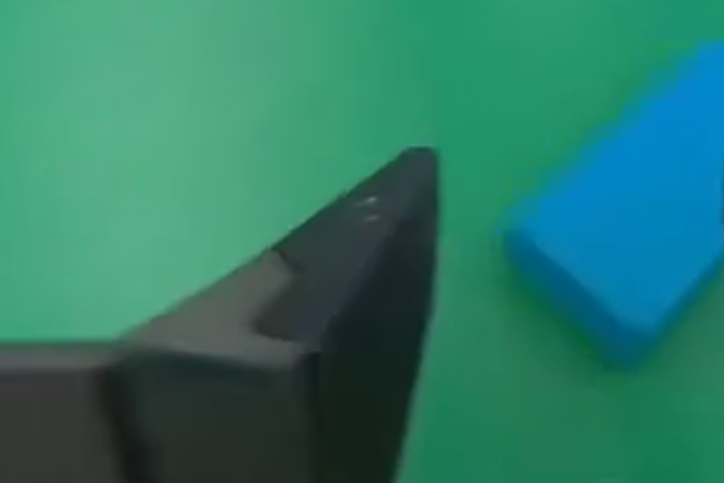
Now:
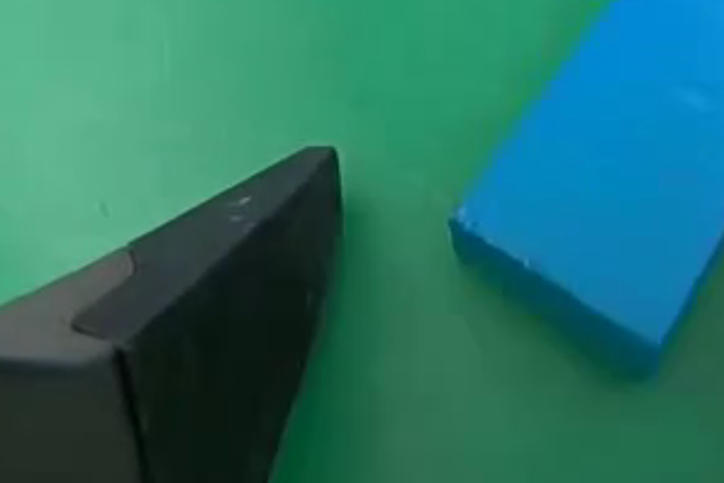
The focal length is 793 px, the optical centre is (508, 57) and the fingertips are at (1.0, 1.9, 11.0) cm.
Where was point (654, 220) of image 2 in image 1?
[655, 250]
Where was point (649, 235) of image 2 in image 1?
[650, 259]
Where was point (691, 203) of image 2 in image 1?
[684, 244]
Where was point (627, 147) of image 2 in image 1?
[644, 197]
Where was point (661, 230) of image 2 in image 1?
[659, 258]
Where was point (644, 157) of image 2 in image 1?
[656, 206]
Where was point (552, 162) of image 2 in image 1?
[585, 196]
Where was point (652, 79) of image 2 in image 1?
[672, 153]
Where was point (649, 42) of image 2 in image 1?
[675, 126]
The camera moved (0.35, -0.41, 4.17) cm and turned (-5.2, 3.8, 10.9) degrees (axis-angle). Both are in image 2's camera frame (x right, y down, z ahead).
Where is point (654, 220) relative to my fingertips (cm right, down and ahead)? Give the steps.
Match in image 1: (655, 250)
Lens distortion: small
Corrected for the turn = (655, 250) rotated by (5.2, -3.8, -10.9) degrees = (626, 149)
Disparity in y = 149 − 220 = -71 px
Pixels from centre = 149 − 57 = 92 px
Depth = (focal length × move down − pixels from centre × move ahead) / disparity = (793 × (-0.41) − 92 × 4.17) / (-71) = (-325.13 − 383.64) / (-71) = -708.77 / (-71) = 10.0 cm
Right of the camera = (x − centre x) × depth / focal length = (654 − 508) × 10.0 / 793 = 1.8 cm
Down from the camera = (y − centre y) × depth / focal length = (220 − 57) × 10.0 / 793 = 2.1 cm
From the fingertips = (right, down, depth) − fingertips = (1.8, 2.1, 10.0) − (1.0, 1.9, 11.0) = (0.8, 0.2, -1.0) cm
Is that point where the fingertips would close? yes
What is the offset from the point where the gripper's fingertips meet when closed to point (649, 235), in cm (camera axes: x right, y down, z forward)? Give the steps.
Match in image 1: (650, 259)
Lens distortion: small
Corrected for the turn = (650, 259) rotated by (5.2, -3.8, -10.9) degrees = (622, 158)
Disparity in y = 158 − 235 = -77 px
Pixels from centre = 158 − 57 = 101 px
Depth = (focal length × move down − pixels from centre × move ahead) / disparity = (793 × (-0.41) − 101 × 4.17) / (-77) = (-325.13 − 421.17) / (-77) = -746.3 / (-77) = 9.7 cm
Right of the camera = (x − centre x) × depth / focal length = (649 − 508) × 9.7 / 793 = 1.7 cm
Down from the camera = (y − centre y) × depth / focal length = (235 − 57) × 9.7 / 793 = 2.2 cm
From the fingertips = (right, down, depth) − fingertips = (1.7, 2.2, 9.7) − (1.0, 1.9, 11.0) = (0.7, 0.3, -1.3) cm
Is that point where the fingertips would close? yes
